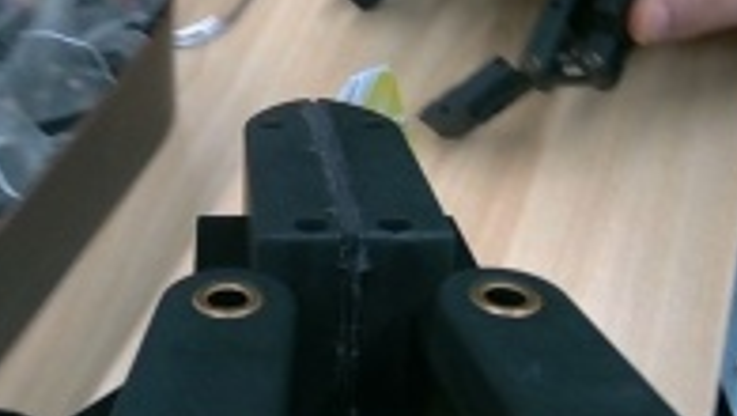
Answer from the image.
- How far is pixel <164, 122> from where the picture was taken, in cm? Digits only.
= 31.5
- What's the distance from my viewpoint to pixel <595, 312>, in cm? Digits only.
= 31.6
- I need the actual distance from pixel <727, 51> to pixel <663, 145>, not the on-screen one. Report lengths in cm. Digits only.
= 7.7
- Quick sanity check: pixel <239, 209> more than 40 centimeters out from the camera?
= no
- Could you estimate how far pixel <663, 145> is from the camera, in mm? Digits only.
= 370
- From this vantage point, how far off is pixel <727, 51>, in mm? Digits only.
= 413
